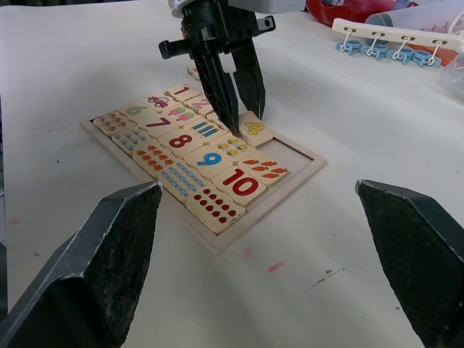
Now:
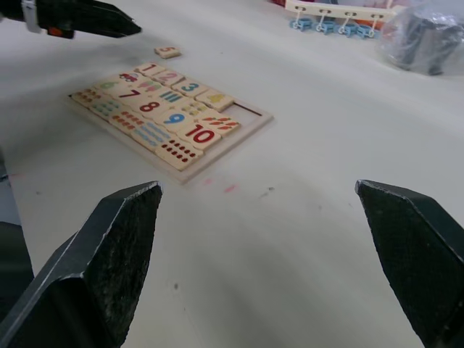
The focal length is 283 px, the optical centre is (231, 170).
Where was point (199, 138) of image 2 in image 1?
[239, 189]
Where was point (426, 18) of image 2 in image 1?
out of view
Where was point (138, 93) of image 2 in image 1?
[168, 123]
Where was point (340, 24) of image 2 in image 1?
[394, 49]
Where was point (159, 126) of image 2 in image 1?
[192, 169]
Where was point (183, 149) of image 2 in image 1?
[220, 204]
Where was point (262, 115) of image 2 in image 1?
[313, 160]
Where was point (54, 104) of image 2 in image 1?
[73, 130]
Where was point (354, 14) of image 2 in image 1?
[412, 38]
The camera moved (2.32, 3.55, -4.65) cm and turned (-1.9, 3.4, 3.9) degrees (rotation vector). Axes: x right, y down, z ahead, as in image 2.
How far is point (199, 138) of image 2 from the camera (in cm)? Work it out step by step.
In image 1: (239, 189)
Lens distortion: small
With the camera's turn undone = (239, 189) rotated by (1.9, -3.4, -3.9) degrees = (223, 180)
Shift in y = 180 − 138 = 42 px
Pixels from centre = 180 − 170 = 10 px
Depth = (focal length × move down − pixels from centre × move ahead) ÷ shift = (283 × 3.55 − 10 × (-4.65)) ÷ 42 = (1004.65 − (-46.5)) ÷ 42 = 1051.15 ÷ 42 = 25.0 cm
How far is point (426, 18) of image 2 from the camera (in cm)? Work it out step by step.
In image 1: out of view, so can't triangulate
Depth by eye ≈ 34.0 cm
